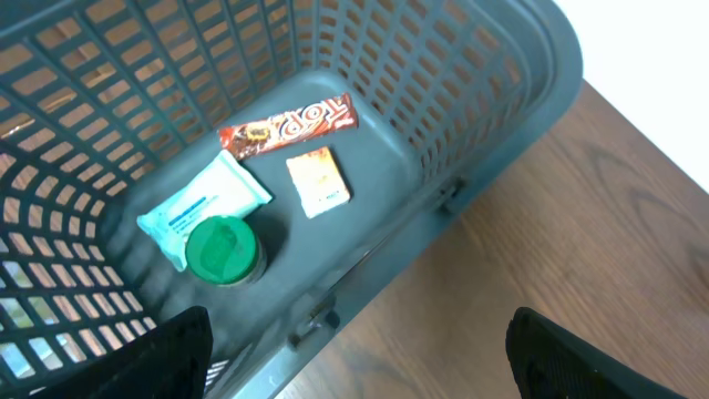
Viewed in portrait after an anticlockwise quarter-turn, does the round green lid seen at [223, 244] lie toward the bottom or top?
Bottom

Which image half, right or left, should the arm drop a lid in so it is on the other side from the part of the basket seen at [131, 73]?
Right

